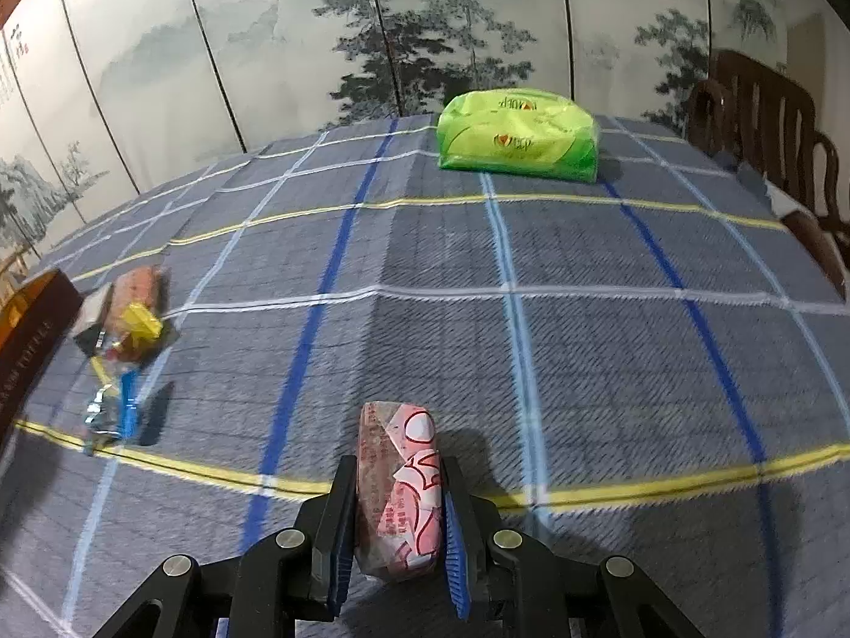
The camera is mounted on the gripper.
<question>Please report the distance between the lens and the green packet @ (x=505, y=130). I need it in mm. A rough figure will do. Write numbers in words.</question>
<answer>Two hundred forty-six millimetres</answer>
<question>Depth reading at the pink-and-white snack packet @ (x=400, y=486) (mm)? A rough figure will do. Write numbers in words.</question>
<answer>Ninety-five millimetres</answer>
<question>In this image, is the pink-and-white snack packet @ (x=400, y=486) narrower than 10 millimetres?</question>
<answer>No</answer>
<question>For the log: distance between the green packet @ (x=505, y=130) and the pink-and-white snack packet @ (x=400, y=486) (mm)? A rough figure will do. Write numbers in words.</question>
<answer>Two hundred eighty millimetres</answer>
